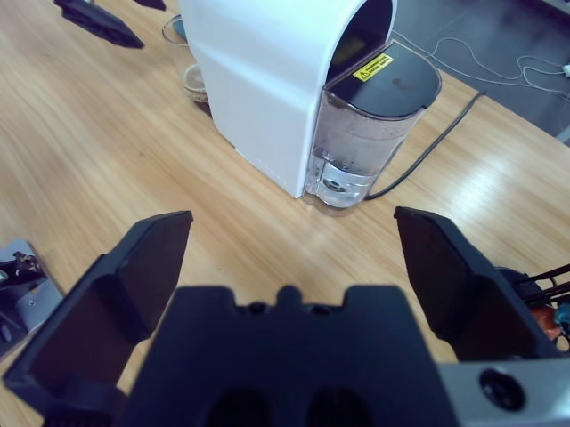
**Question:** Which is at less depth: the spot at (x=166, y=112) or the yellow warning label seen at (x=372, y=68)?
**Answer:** the yellow warning label seen at (x=372, y=68)

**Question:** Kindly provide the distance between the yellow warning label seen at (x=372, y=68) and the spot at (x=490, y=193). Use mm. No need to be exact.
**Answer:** 286 mm

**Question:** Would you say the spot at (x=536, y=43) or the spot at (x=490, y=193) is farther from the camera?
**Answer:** the spot at (x=536, y=43)

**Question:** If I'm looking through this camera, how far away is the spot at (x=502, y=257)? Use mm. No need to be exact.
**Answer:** 339 mm

